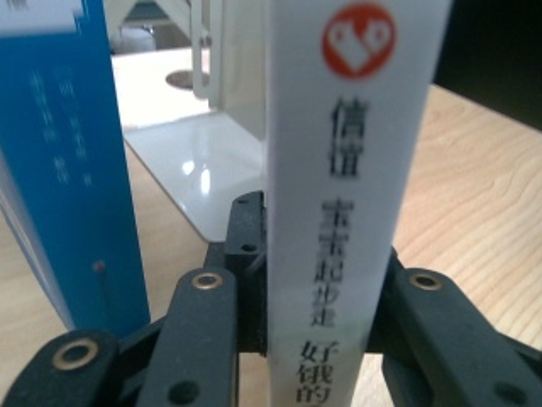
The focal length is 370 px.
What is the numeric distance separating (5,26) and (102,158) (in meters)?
0.04

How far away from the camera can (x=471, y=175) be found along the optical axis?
282 mm

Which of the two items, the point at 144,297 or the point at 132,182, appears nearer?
the point at 144,297

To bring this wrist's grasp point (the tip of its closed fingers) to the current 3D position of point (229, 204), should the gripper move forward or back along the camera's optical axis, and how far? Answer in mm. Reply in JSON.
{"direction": "forward", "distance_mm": 105}

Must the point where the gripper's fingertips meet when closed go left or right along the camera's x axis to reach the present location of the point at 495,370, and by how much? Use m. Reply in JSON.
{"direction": "right", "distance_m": 0.027}

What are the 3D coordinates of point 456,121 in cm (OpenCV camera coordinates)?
(17.5, -7.8, 35.3)

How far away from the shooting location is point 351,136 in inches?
1.88

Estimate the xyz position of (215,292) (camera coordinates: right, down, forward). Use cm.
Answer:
(-1.1, 1.7, 7.0)

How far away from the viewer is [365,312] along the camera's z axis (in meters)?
0.07

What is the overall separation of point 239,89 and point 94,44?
202 millimetres

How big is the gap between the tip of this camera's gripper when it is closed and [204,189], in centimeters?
12.3

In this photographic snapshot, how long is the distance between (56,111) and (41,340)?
10.7 cm

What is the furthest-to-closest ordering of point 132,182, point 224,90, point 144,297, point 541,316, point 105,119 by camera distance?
point 224,90 → point 132,182 → point 541,316 → point 144,297 → point 105,119

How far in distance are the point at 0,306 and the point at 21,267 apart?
0.85 inches

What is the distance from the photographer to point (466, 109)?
378mm

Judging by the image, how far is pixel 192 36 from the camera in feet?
0.86

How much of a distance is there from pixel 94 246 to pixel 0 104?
0.165 feet

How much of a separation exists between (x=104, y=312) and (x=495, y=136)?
1.144ft

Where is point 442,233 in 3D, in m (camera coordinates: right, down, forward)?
(0.104, 0.018, 0.227)

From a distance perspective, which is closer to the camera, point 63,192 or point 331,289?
point 331,289

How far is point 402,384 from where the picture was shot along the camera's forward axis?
69mm

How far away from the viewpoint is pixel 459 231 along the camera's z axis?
0.754 feet

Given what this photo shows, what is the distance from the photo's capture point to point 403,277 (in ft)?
0.25

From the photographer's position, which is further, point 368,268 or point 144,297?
point 144,297

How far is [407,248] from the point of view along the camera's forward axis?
0.21m

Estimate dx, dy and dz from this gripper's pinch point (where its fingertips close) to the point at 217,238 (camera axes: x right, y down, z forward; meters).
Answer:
(-0.034, 0.011, 0.083)

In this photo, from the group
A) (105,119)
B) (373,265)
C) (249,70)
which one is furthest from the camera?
(249,70)
